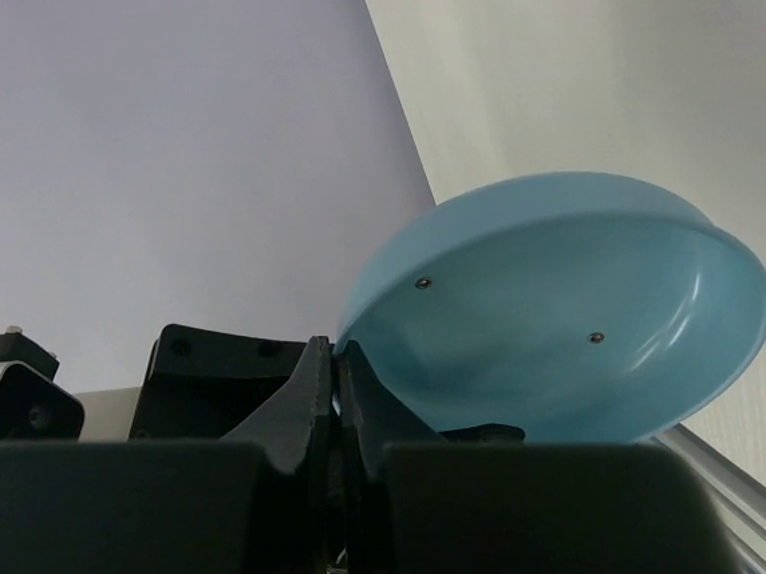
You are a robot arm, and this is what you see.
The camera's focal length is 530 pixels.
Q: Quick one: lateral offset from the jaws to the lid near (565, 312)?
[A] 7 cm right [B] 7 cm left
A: A
